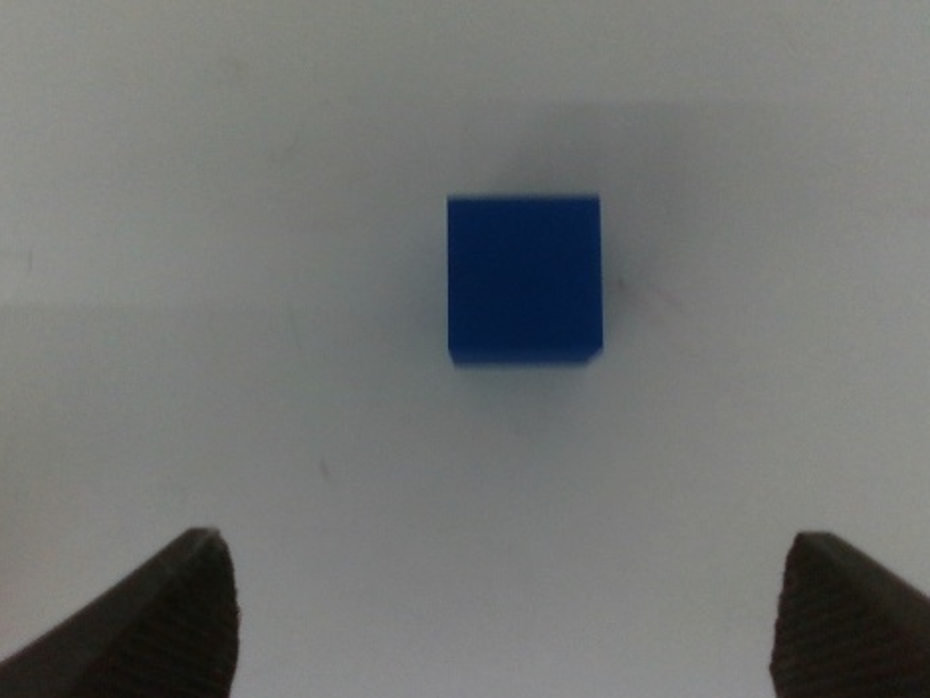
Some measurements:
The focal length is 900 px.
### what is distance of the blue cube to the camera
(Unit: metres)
0.293 m

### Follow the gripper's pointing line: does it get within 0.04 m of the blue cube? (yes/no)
Yes

